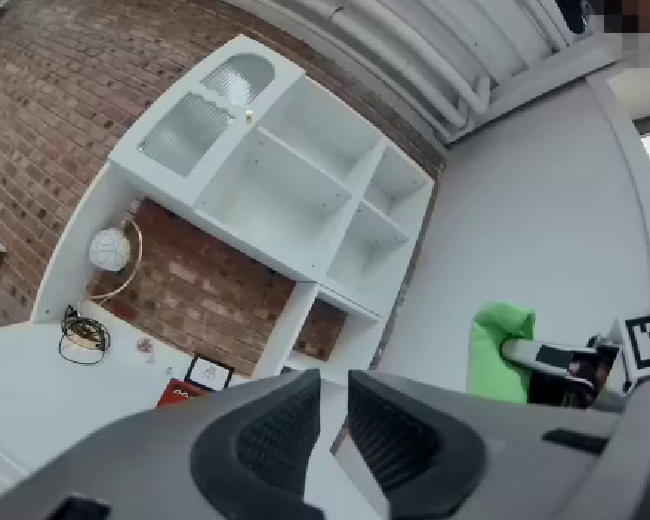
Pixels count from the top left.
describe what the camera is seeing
A tilted wrist-camera view of a white desk with a hutch against a brick wall, with black gripper fingers in front and another gripper holding a green cloth at the right.

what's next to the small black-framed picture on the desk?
A red item with white markings is next to the framed picture.

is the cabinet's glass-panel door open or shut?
shut

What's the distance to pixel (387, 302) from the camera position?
776 millimeters.

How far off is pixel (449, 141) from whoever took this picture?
1282 millimeters.

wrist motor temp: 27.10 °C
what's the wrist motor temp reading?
27.10 °C

